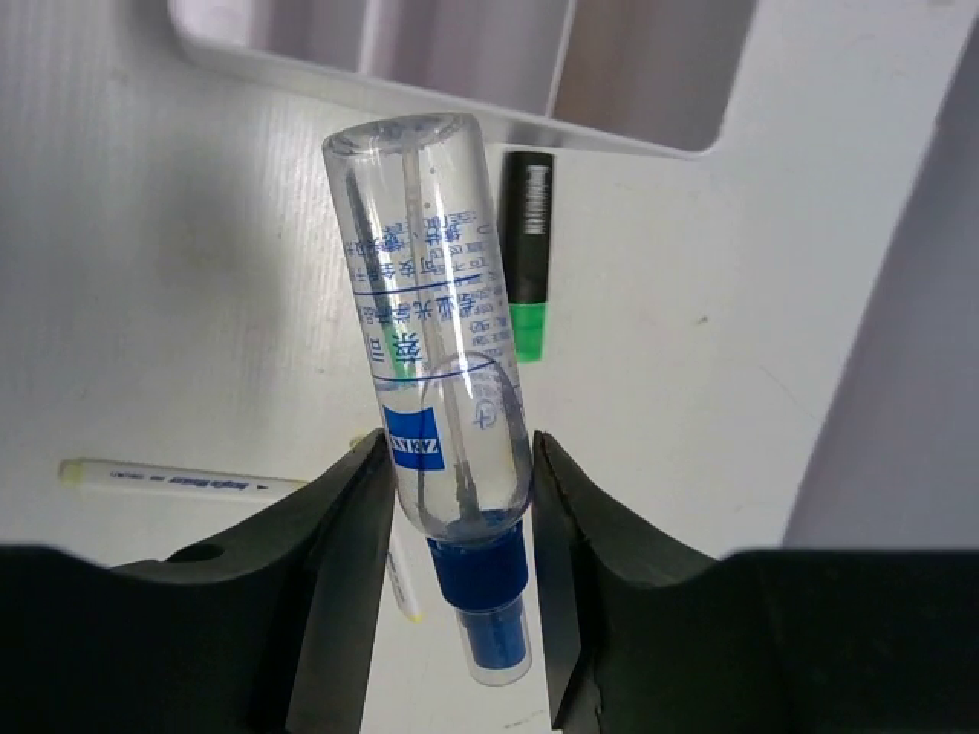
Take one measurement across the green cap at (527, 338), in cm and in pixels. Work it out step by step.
Real size ≈ 3.1 cm
Edges: (527, 303), (527, 361)
Size in the image = 361 − 303 = 58 px
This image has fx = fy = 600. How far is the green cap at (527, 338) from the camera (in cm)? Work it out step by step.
Depth = focal length × real size ÷ size in the image = 600 × 3.1 ÷ 58 = 32.1 cm
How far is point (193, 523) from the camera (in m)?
0.281
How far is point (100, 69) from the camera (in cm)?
21.2
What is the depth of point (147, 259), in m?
0.237
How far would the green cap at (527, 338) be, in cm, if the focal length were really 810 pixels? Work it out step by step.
Depth = focal length × real size ÷ size in the image = 810 × 3.1 ÷ 58 = 43.3 cm
